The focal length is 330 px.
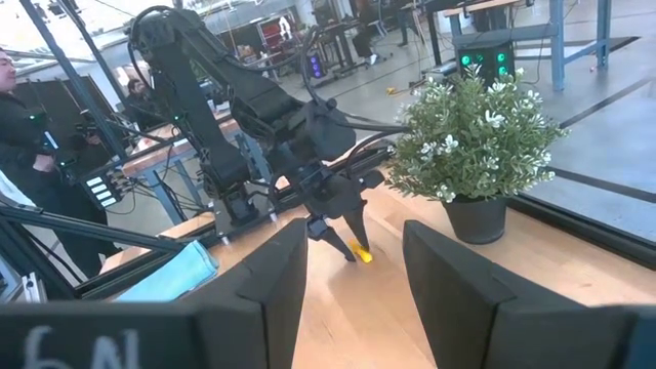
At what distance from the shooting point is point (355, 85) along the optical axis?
4.752 meters

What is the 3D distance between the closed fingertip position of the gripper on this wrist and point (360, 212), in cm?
37.4

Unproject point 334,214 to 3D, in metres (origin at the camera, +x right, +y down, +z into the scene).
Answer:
(0.010, 0.043, 0.450)

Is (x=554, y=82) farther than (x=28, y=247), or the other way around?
(x=554, y=82)

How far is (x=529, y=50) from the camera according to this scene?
125.90 inches

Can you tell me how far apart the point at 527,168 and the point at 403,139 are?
0.141 metres

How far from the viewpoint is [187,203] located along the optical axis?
6.945ft

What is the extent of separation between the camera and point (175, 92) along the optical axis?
55.6cm

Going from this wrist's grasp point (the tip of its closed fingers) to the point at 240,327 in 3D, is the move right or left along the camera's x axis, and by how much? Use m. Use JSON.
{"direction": "left", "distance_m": 0.022}

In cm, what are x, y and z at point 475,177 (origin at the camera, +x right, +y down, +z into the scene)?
(15.9, -0.6, 35.4)

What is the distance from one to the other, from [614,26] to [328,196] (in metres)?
4.427

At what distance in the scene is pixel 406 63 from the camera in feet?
14.311

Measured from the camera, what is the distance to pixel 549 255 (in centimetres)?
39.1

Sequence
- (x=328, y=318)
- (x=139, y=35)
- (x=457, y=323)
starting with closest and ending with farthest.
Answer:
(x=457, y=323)
(x=328, y=318)
(x=139, y=35)

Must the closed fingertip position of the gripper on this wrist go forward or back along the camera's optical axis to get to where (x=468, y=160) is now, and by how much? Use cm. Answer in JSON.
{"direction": "forward", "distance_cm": 25.1}

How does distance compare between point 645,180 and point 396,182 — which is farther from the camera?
point 645,180

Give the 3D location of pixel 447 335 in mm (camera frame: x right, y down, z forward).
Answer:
(28, 36, 77)

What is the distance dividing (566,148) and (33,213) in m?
2.634

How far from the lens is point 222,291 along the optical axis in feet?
0.199

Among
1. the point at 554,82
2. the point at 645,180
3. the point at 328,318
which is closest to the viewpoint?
the point at 328,318

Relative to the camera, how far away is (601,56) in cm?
314.1

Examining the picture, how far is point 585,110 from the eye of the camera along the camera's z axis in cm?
250.4

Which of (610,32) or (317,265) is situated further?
(610,32)

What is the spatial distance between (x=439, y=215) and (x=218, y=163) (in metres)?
0.407

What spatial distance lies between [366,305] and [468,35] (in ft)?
12.450

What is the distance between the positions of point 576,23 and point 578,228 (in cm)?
374.7

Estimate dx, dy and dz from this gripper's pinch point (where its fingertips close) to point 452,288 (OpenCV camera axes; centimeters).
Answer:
(1.8, 0.5, -3.5)
